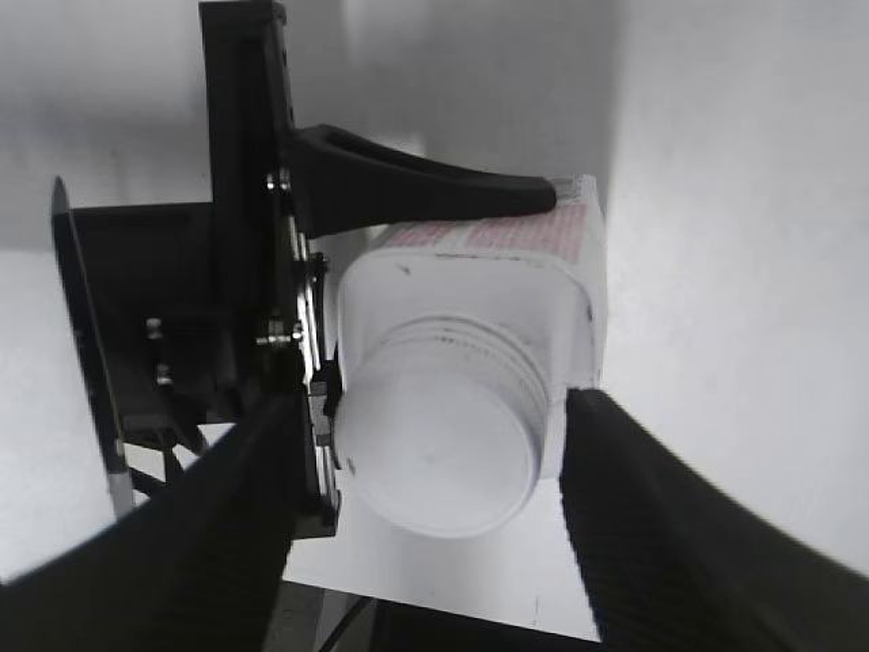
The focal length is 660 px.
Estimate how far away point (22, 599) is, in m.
0.063
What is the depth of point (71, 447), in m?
0.116
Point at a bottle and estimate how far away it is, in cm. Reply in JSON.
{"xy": [471, 322], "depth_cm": 13.6}
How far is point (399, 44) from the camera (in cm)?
20.5
